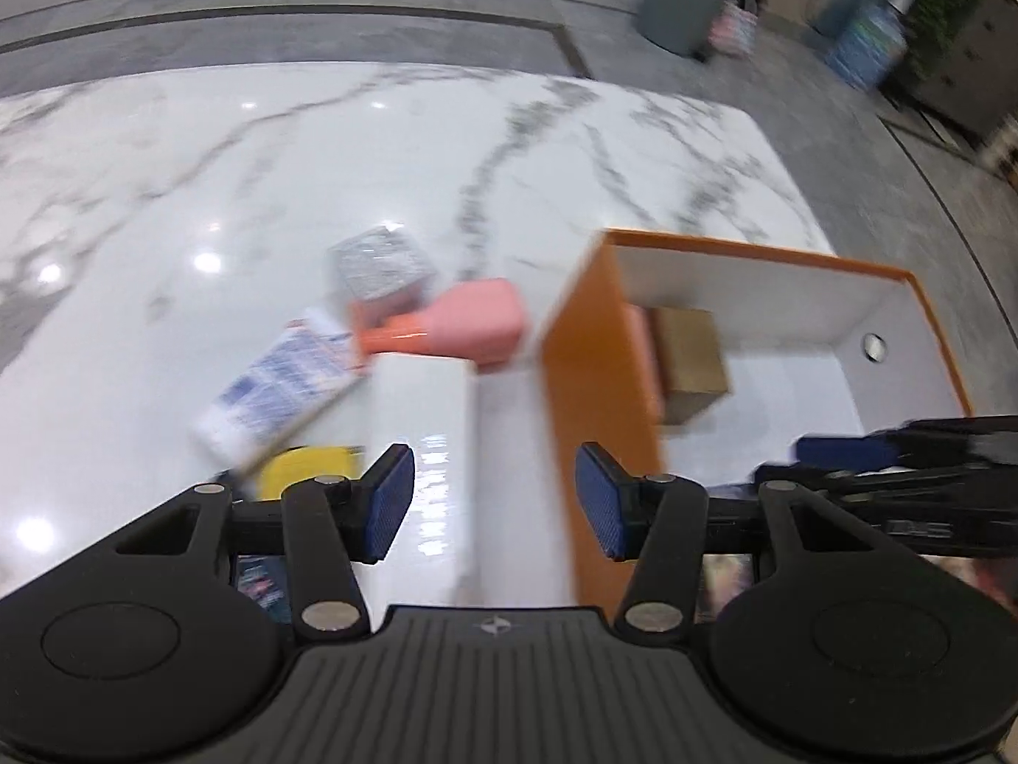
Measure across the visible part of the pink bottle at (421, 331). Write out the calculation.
True span ~ 9.7 cm
Edge pixels: (357, 341), (524, 317)
Span in the image = sqrt((524 - 357)**2 + (341 - 317)**2) = 169 px
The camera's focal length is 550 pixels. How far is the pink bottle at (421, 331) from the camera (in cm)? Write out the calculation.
Depth = focal length * true span / span in the image = 550 * 9.7 / 169 = 31.6 cm
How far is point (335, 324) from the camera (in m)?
0.331
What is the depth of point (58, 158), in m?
0.347
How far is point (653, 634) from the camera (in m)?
0.057
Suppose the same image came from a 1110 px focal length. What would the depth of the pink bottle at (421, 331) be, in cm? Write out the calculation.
Depth = focal length * true span / span in the image = 1110 * 9.7 / 169 = 63.7 cm
